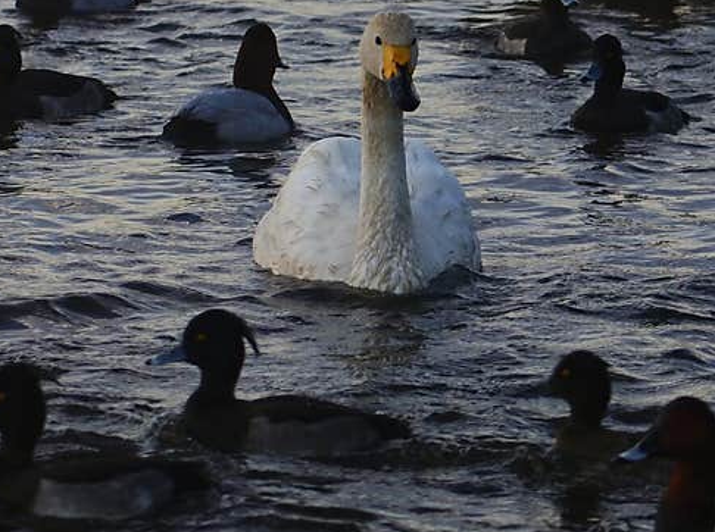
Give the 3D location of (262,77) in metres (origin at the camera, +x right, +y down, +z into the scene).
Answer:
(-0.62, -1.24, 16.07)

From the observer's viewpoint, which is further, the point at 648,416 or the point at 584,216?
the point at 584,216

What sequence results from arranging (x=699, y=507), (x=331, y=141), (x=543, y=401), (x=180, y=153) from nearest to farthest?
1. (x=699, y=507)
2. (x=543, y=401)
3. (x=331, y=141)
4. (x=180, y=153)

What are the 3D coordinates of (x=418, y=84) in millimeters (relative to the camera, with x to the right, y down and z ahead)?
(433, -1287, 17373)

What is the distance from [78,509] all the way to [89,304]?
2.89 m

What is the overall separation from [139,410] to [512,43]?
27.4 ft

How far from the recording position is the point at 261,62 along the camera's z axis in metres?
16.1

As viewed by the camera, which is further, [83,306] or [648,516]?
[83,306]

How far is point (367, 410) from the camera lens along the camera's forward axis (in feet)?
33.4

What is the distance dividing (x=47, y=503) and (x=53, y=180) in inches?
223

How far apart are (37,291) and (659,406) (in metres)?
3.31

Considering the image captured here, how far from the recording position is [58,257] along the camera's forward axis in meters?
12.8

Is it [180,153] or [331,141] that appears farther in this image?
[180,153]

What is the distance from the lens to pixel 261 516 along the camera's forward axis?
9.31m

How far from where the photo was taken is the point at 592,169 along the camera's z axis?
594 inches

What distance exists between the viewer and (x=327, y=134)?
16.1 metres

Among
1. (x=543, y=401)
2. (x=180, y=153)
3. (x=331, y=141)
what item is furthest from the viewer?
(x=180, y=153)

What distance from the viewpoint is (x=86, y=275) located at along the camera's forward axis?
491 inches

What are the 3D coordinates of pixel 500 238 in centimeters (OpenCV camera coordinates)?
(79, -15, 1347)

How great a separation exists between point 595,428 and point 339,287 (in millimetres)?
2598

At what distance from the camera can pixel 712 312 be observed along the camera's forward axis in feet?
39.2

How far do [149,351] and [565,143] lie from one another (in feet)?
17.2

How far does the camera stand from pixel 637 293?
1227 centimetres
